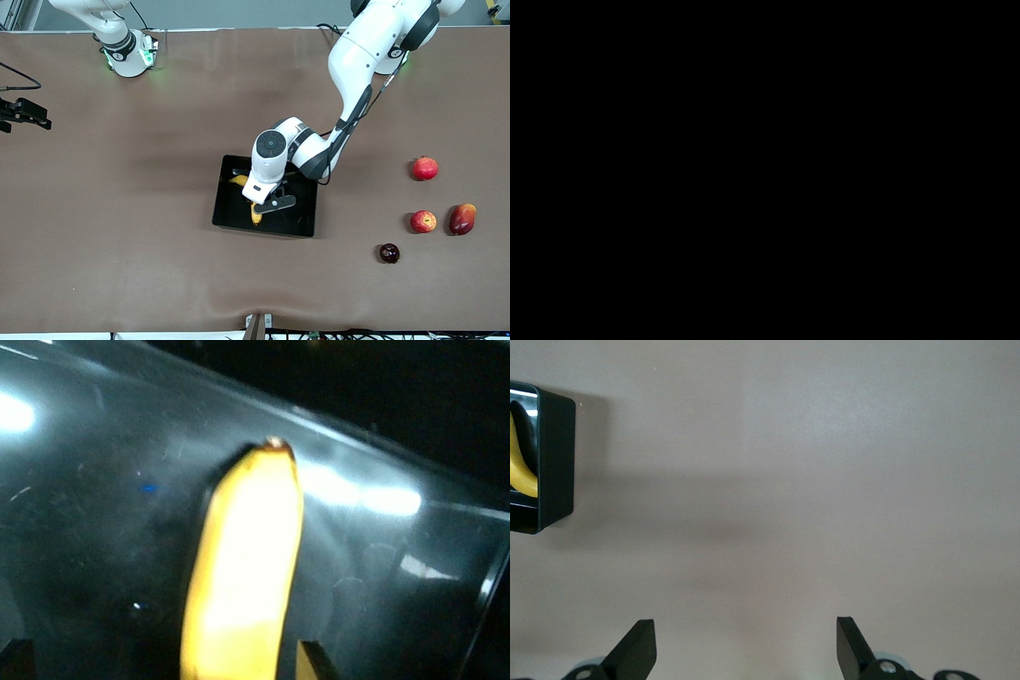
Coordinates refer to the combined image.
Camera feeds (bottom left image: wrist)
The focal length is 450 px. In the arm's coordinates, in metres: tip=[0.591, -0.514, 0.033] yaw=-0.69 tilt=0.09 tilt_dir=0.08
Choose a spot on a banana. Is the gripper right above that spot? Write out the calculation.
Banana: at (242, 584)
Where the gripper would land: (165, 636)
Gap right in the picture ≈ 0.028 m
Gap up in the picture ≈ 0.031 m
Picture right, in the arm's axes = (cos(yaw), sin(yaw)) = (cos(-0.69), sin(-0.69)) = (0.771, -0.637)
Picture up, in the arm's axes = (-sin(yaw), cos(yaw)) = (0.637, 0.771)
Move = gap right × picture right + gap up × picture up = 0.028 × (0.771, -0.637) + 0.031 × (0.637, 0.771) = (0.041, 0.006) m
Target = tip + move = (0.591, -0.514) + (0.041, 0.006) = (0.632, -0.508) m
Length of the move = √(0.041² + 0.006²) = 0.041 m
Lined up (within 0.02 m)? 0.041 ≥ 0.02, so no
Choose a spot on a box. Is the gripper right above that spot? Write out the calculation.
Box: at (52, 504)
Where the gripper would land: (165, 636)
Gap right in the picture ≈ -0.047 m
Gap up in the picture ≈ 0.060 m
Picture right, in the arm's axes = (cos(yaw), sin(yaw)) = (cos(-0.69), sin(-0.69)) = (0.771, -0.637)
Picture up, in the arm's axes = (-sin(yaw), cos(yaw)) = (0.637, 0.771)
Move = gap right × picture right + gap up × picture up = -0.047 × (0.771, -0.637) + 0.060 × (0.637, 0.771) = (0.002, 0.076) m
Target = tip + move = (0.591, -0.514) + (0.002, 0.076) = (0.593, -0.438) m
Length of the move = √(0.002² + 0.076²) = 0.076 m
Lined up (within 0.02 m)? 0.076 ≥ 0.02, so no
